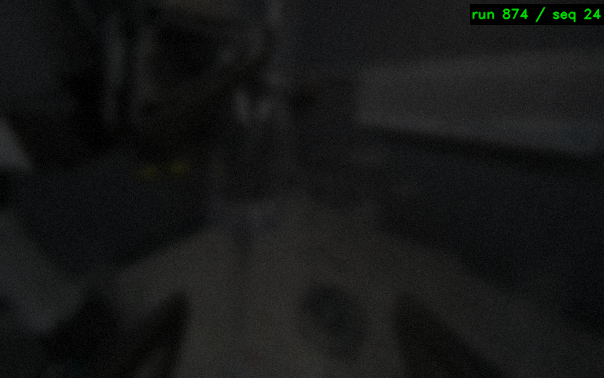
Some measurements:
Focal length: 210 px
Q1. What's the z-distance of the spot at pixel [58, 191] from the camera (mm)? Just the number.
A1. 555

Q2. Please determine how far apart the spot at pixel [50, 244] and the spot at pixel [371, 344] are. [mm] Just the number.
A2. 844

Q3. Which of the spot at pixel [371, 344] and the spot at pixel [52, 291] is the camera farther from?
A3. spot at pixel [371, 344]

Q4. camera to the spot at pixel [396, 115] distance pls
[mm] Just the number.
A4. 472

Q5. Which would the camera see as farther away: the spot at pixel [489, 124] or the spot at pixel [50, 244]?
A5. spot at pixel [50, 244]

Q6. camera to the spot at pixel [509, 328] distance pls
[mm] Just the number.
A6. 295

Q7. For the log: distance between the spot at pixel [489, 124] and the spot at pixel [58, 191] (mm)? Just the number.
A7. 999

